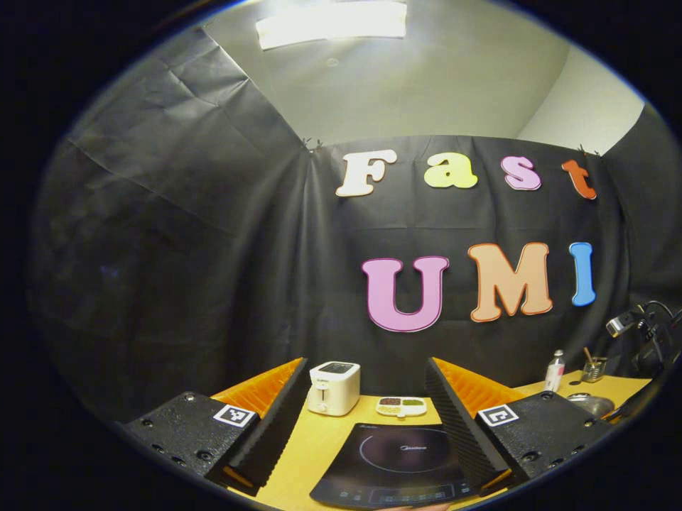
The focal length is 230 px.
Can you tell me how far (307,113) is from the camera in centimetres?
211.8

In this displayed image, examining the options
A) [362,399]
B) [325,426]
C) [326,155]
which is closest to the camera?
[325,426]

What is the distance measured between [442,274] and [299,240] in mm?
617

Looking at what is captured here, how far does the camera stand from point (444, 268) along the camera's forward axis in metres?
0.763

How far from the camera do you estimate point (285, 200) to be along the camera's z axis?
0.966 meters

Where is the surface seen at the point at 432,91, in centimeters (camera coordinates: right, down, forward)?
(84.8, -189.1, 156.8)

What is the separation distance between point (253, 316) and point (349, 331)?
363 millimetres

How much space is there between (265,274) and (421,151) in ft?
3.188

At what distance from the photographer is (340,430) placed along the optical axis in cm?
42.5

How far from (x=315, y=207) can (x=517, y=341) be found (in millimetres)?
1086

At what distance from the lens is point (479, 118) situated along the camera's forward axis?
173.2cm

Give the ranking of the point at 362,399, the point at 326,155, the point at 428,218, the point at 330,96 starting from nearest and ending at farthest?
1. the point at 362,399
2. the point at 428,218
3. the point at 326,155
4. the point at 330,96

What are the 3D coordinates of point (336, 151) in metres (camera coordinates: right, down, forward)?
(-0.041, -0.669, 1.169)

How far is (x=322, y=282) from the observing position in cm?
92.2

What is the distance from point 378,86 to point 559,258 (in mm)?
2265

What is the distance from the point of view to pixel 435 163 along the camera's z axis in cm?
93.3

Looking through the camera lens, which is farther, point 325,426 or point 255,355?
point 255,355

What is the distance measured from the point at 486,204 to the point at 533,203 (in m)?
0.247

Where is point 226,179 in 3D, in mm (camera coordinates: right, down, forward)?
(-363, -266, 608)

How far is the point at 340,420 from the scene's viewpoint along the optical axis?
0.488 metres

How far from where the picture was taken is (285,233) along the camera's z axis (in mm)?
942

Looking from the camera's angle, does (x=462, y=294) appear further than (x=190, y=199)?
Yes

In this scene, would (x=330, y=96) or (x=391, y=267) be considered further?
(x=330, y=96)
